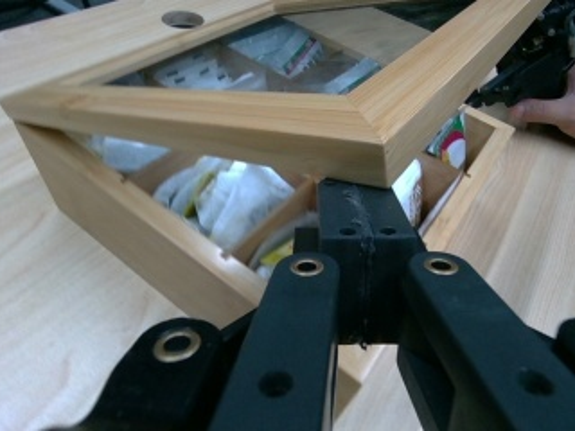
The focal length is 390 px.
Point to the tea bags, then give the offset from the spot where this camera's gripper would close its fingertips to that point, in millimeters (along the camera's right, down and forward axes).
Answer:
(232,191), offset (-50, -15, 108)

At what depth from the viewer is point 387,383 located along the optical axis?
0.22 m

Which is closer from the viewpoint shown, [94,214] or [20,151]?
[94,214]

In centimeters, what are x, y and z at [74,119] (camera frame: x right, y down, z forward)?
(-9.8, -4.5, 19.0)

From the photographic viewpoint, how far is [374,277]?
3.38 inches

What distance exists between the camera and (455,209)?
0.703 ft

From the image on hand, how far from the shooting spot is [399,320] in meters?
0.09

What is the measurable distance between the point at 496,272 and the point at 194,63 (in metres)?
0.27

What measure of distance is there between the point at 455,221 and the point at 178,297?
0.529ft

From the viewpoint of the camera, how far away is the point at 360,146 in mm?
100

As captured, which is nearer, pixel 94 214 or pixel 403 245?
pixel 403 245

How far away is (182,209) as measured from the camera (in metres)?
0.21

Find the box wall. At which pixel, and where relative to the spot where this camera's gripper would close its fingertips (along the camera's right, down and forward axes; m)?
(124,223), offset (-0.105, 0.002, 0.102)

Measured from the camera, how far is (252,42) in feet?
1.04

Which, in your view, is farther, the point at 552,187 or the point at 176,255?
the point at 552,187

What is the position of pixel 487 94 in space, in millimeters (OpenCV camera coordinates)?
(198, -120, 368)

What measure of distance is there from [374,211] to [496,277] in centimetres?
22.8

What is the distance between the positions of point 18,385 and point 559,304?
0.34 m

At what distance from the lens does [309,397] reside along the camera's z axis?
49mm
